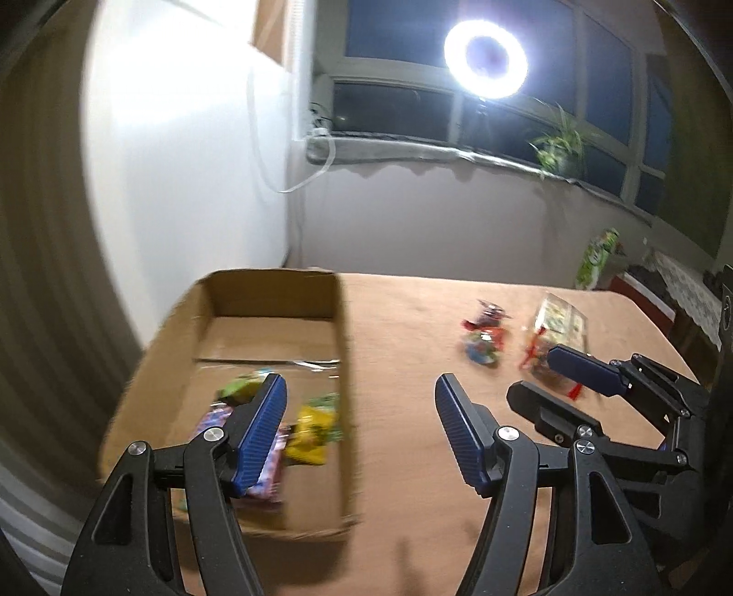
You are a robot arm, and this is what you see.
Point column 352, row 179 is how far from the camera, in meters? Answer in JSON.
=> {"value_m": 0.717}
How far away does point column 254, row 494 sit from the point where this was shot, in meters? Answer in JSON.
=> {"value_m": 0.141}
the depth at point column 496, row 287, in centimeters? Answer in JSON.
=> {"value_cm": 42.5}
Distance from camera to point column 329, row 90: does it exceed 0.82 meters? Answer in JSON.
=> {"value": true}
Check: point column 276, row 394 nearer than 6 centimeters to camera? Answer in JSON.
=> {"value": false}
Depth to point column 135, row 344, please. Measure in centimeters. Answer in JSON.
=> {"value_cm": 17.5}
